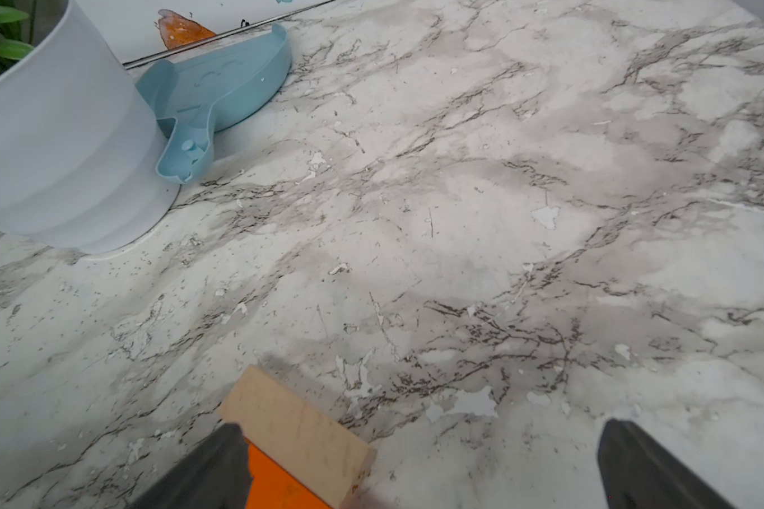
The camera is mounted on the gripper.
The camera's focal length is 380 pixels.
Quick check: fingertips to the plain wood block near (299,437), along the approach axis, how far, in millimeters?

50 mm

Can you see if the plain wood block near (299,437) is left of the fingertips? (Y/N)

Y

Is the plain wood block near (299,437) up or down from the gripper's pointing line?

down

